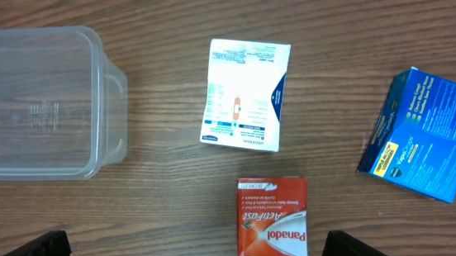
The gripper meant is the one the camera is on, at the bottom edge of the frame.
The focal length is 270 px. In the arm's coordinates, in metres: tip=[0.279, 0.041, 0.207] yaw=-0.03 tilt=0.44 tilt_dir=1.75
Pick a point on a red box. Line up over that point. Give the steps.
Red box: pixel (271, 197)
Where the gripper would land: (211, 177)
Error right in the picture ≈ 0.062 m
Error up in the picture ≈ -0.016 m
Picture right, in the arm's axes = (cos(yaw), sin(yaw)) = (cos(-0.03), sin(-0.03)) = (1.000, -0.030)
Picture up, in the arm's axes = (-sin(yaw), cos(yaw)) = (0.030, 1.000)
Move = error right × picture right + error up × picture up = 0.062 × (1.000, -0.030) + (-0.016) × (0.030, 1.000) = (0.062, -0.018) m
Target = tip + move = (0.279, 0.041) + (0.062, -0.018) = (0.341, 0.023) m
Length of the move = √(0.062² + (-0.018)²) = 0.065 m
Lined up before the move (within 0.02 m)? 0.065 ≥ 0.02, so no
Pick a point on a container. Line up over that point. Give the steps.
Container: pixel (28, 120)
Where the gripper would land: (211, 177)
Error right in the picture ≈ -0.235 m
Error up in the picture ≈ 0.067 m
Picture right, in the arm's axes = (cos(yaw), sin(yaw)) = (cos(-0.03), sin(-0.03)) = (1.000, -0.030)
Picture up, in the arm's axes = (-sin(yaw), cos(yaw)) = (0.030, 1.000)
Move = error right × picture right + error up × picture up = -0.235 × (1.000, -0.030) + 0.067 × (0.030, 1.000) = (-0.233, 0.074) m
Target = tip + move = (0.279, 0.041) + (-0.233, 0.074) = (0.046, 0.115) m
Length of the move = √((-0.233)² + 0.074²) = 0.244 m
Lined up before the move (within 0.02 m)? 0.244 ≥ 0.02, so no
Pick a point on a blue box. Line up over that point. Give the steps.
Blue box: pixel (410, 157)
Where the gripper would land: (211, 177)
Error right in the picture ≈ 0.193 m
Error up in the picture ≈ 0.027 m
Picture right, in the arm's axes = (cos(yaw), sin(yaw)) = (cos(-0.03), sin(-0.03)) = (1.000, -0.030)
Picture up, in the arm's axes = (-sin(yaw), cos(yaw)) = (0.030, 1.000)
Move = error right × picture right + error up × picture up = 0.193 × (1.000, -0.030) + 0.027 × (0.030, 1.000) = (0.194, 0.021) m
Target = tip + move = (0.279, 0.041) + (0.194, 0.021) = (0.473, 0.062) m
Length of the move = √(0.194² + 0.021²) = 0.195 m
Lined up before the move (within 0.02 m)? 0.195 ≥ 0.02, so no
